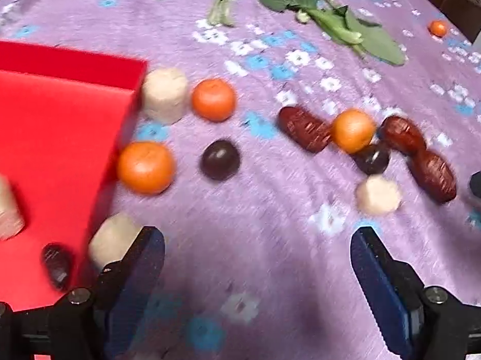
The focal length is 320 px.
Q: Which way across the photo must the wrinkled red date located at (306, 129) be dragged so that it reaches the red tray located at (44, 117)? Answer right or left.
A: left
Q: Suppose the fingers open to 1 centimetre. Is the wrinkled red date too wide to slip between them? Yes or no?
A: Yes.
Q: Is the red tray located at (44, 117) sitting left or right of the small orange located at (354, 129) in the photo?
A: left
